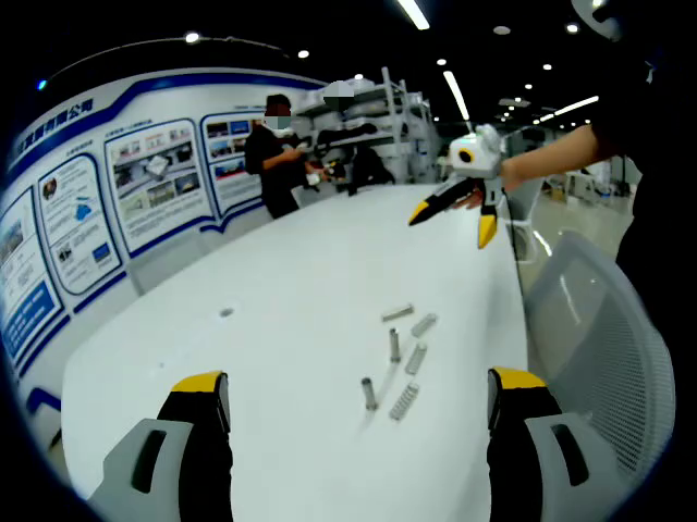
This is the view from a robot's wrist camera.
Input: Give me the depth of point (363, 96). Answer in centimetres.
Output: 204.4 cm
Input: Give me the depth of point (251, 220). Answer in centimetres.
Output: 233.2 cm
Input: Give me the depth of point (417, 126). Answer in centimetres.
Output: 274.4 cm
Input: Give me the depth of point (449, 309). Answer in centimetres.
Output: 38.6 cm
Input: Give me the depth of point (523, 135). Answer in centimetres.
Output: 371.4 cm
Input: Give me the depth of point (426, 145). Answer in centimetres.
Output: 304.7 cm
